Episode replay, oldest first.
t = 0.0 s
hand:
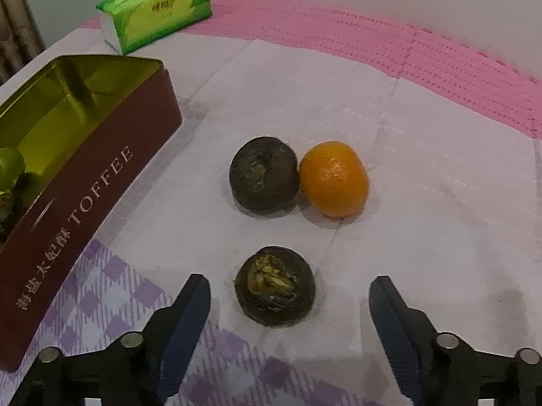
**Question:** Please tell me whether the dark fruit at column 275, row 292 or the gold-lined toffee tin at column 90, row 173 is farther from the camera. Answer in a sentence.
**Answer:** Depth comparison of the dark fruit at column 275, row 292 and the gold-lined toffee tin at column 90, row 173: the farther is the gold-lined toffee tin.

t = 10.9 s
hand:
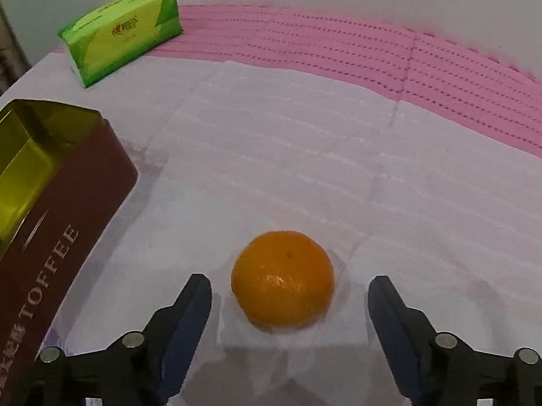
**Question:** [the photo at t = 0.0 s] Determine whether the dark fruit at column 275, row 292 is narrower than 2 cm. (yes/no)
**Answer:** no

